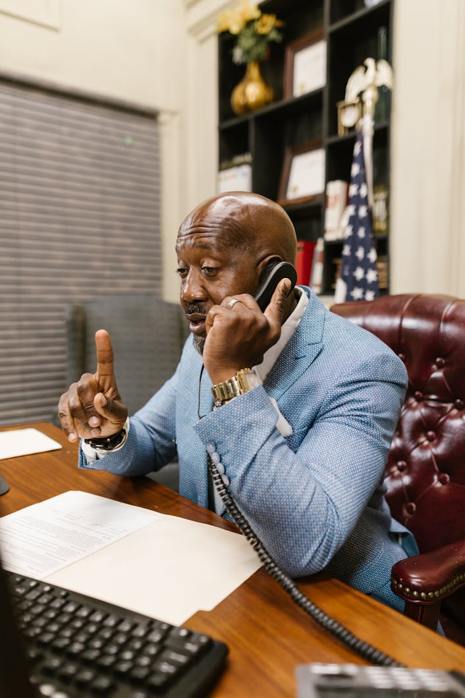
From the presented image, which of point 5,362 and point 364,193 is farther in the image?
point 5,362

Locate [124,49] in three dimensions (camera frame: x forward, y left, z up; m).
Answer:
(3.39, 0.72, 1.98)

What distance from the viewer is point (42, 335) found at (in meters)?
3.19

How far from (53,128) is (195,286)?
2.70 metres

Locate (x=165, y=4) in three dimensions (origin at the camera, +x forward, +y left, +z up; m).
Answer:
(3.55, 0.46, 2.38)

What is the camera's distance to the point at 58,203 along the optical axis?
3.21 meters

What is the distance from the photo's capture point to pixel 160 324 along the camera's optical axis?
304 centimetres

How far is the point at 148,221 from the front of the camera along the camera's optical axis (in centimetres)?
362

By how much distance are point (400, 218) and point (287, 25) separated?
1.68 metres

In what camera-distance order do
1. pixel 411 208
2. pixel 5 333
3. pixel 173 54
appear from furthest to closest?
pixel 173 54
pixel 5 333
pixel 411 208

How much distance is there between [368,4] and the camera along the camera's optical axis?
2.57 metres

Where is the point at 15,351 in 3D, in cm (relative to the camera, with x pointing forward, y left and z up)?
(310, 131, -1)

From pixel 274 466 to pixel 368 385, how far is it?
0.97 ft

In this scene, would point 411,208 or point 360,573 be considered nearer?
point 360,573

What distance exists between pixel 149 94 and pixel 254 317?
325cm

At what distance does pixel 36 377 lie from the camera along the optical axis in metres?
3.18

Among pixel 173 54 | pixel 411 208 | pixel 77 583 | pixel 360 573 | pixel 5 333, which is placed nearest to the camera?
pixel 77 583

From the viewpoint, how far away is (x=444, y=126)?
2.22m

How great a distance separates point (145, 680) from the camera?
1.52 ft

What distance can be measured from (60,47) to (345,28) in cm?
171

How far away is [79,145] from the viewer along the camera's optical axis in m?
3.27

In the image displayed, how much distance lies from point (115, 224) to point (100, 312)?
842mm

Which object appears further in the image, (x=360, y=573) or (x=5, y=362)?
(x=5, y=362)
